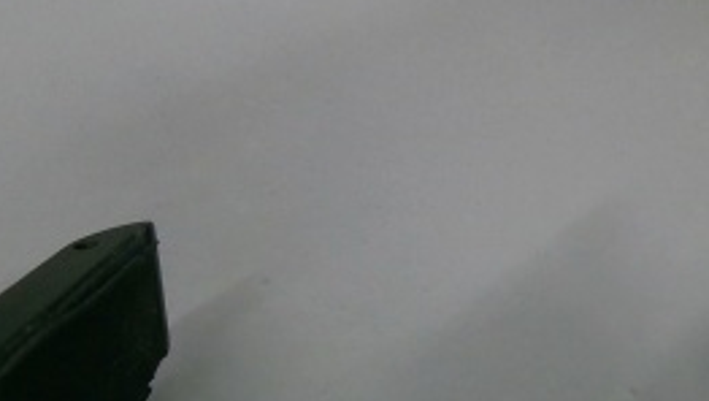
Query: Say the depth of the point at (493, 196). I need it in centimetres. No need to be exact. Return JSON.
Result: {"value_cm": 13}
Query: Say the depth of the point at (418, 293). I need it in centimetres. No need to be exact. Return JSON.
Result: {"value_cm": 12}
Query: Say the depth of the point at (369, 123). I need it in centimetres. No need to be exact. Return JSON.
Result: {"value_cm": 14}
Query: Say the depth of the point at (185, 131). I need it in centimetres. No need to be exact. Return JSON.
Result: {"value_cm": 13}
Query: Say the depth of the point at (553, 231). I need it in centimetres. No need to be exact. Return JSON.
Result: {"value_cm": 12}
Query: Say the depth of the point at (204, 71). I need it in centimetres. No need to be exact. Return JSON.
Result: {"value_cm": 14}
